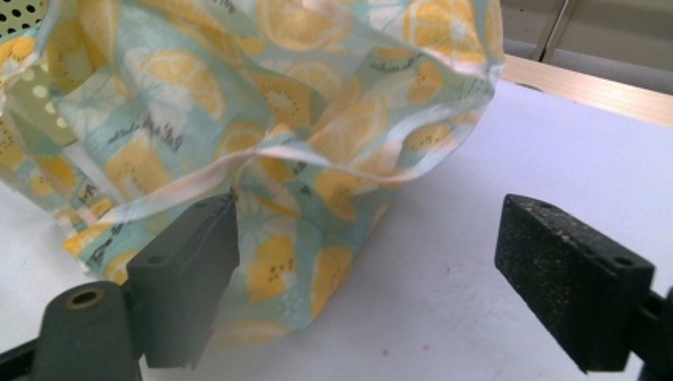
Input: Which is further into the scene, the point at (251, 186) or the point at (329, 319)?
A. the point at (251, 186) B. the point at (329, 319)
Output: B.
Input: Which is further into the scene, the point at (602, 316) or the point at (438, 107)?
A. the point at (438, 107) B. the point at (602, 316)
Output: A.
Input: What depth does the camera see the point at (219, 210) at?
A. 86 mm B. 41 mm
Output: A.
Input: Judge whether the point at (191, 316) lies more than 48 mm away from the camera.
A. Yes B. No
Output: A.
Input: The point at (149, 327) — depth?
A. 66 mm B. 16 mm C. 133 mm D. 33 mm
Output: A.
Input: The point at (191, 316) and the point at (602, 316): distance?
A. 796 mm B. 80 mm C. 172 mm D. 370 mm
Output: B.
